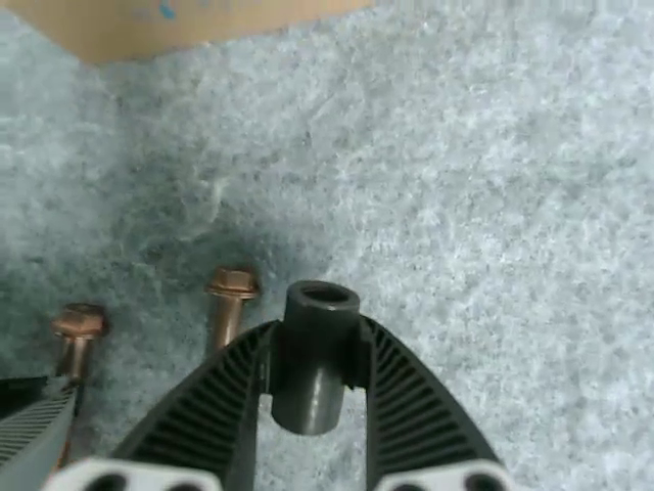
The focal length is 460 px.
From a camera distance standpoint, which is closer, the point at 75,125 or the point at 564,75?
the point at 564,75

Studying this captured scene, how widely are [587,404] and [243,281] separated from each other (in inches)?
4.98

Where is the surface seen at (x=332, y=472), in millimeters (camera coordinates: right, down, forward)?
(-2, 82, 168)

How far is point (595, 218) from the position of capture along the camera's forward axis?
0.527 ft

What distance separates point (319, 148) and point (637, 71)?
115 mm

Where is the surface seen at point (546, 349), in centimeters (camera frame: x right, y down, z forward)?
(7.2, 3.6, 16.1)

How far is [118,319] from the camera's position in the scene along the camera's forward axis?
180 millimetres

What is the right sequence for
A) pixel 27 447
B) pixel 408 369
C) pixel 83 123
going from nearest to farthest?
pixel 408 369, pixel 27 447, pixel 83 123

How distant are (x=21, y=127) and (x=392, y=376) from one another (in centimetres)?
18.2

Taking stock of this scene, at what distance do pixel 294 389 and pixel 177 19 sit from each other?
0.133 meters

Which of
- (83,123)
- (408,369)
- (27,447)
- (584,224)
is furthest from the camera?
(83,123)

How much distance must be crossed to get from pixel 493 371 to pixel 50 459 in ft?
0.481

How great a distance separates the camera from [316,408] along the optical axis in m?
0.115

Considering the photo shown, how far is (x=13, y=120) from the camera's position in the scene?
189 mm

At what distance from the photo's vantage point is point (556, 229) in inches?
6.37

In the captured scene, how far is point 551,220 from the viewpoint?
0.532 feet

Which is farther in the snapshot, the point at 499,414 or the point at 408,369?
the point at 499,414

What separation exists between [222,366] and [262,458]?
0.285 feet

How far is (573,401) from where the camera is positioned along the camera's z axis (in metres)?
0.159

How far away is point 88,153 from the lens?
184mm

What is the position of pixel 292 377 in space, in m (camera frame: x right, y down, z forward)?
(-0.011, 0.033, 0.114)

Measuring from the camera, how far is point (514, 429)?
0.528 feet

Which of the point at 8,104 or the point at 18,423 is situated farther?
the point at 8,104
